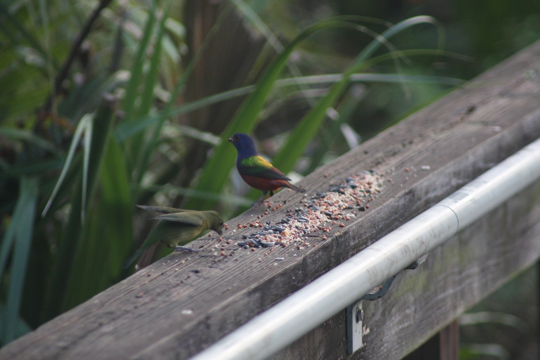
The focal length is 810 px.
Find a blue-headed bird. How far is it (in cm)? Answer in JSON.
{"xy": [258, 168], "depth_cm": 113.2}
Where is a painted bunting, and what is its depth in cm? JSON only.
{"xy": [177, 227], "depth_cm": 95.4}
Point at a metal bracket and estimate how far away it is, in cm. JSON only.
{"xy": [359, 313], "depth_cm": 94.3}
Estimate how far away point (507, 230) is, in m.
1.182
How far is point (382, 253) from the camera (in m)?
0.882
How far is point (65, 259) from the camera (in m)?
1.167
